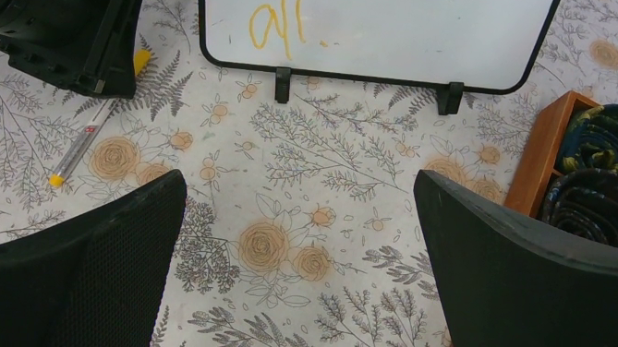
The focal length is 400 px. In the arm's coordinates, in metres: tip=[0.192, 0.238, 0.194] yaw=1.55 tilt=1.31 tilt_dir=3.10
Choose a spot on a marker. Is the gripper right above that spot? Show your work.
Marker: pixel (73, 156)
Where the gripper would land: (282, 253)
Offset right in the image ~ -0.176 m
Offset up in the image ~ 0.074 m
Image right, in the arm's axes = (cos(yaw), sin(yaw)) = (cos(1.55), sin(1.55)) = (0.021, 1.000)
Image up, in the arm's axes = (-sin(yaw), cos(yaw)) = (-1.000, 0.021)
Move = offset right * image right + offset up * image up = -0.176 * (0.021, 1.000) + 0.074 * (-1.000, 0.021) = (-0.078, -0.174) m
Target = tip + move = (0.192, 0.238) + (-0.078, -0.174) = (0.114, 0.064) m
Distance to move = sqrt((-0.078)**2 + (-0.174)**2) = 0.191 m
Lined up (within 0.02 m)? 0.191 >= 0.02, so no
